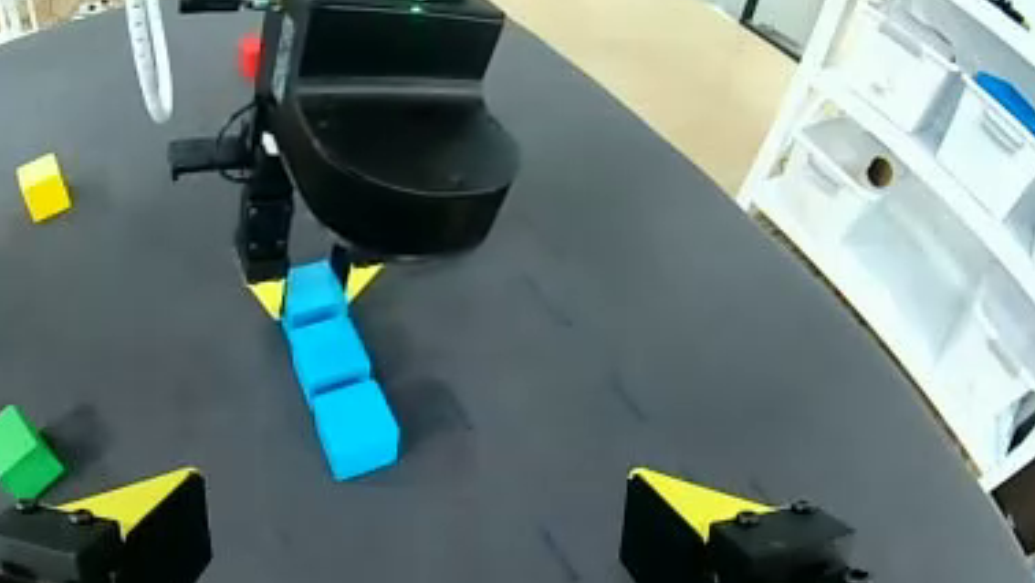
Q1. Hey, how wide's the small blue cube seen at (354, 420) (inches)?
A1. 1.3 in.

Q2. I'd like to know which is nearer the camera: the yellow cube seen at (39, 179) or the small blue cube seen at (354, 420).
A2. The small blue cube.

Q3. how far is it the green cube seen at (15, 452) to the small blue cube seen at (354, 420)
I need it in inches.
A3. 6.3 in.

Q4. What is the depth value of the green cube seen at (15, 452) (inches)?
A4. 7.9 in.

